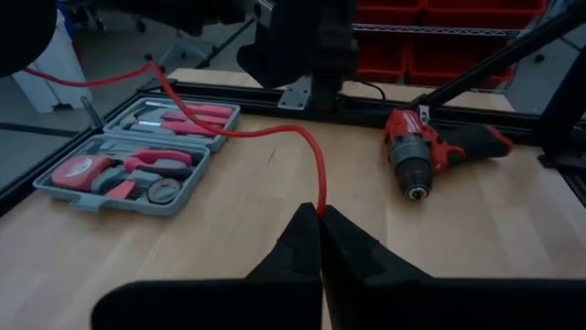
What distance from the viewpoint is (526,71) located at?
258.4 centimetres

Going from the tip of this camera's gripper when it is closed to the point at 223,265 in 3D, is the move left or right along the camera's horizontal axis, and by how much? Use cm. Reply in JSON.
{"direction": "left", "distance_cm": 8.6}

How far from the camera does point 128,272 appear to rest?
0.311m

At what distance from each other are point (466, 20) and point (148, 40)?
10.463 feet

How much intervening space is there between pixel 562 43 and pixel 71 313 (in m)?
4.385

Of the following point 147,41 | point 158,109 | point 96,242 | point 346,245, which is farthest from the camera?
point 147,41

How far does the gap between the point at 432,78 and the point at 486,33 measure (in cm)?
33.3

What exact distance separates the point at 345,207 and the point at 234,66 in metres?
2.680

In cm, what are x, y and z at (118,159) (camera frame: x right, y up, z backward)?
(-25.7, 1.1, -42.8)

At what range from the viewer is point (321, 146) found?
479 millimetres

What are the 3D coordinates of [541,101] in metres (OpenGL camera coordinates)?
(1.821, 0.488, -2.162)

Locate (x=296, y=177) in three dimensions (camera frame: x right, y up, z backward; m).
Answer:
(0.002, -0.014, -0.423)

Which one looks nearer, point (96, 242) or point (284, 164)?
point (96, 242)

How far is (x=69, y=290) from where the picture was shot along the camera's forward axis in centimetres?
29.6

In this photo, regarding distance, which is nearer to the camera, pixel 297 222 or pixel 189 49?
pixel 297 222

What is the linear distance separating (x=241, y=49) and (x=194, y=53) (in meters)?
3.082

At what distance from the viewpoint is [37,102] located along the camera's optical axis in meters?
2.116

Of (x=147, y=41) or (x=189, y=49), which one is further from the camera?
(x=147, y=41)

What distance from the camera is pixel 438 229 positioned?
349mm

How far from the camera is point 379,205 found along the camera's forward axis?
0.380 meters

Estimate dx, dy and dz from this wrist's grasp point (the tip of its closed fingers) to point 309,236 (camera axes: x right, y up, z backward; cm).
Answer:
(-0.6, 0.1, 3.2)

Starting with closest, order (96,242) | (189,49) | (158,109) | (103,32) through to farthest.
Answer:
(96,242) → (158,109) → (189,49) → (103,32)

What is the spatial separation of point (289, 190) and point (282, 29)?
29.0cm

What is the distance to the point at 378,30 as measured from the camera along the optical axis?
1661 millimetres

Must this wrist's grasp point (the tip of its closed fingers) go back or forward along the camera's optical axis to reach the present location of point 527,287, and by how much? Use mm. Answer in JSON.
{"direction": "back", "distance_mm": 74}

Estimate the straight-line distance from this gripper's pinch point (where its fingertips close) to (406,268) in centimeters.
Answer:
4.9

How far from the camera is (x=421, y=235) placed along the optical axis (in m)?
0.344
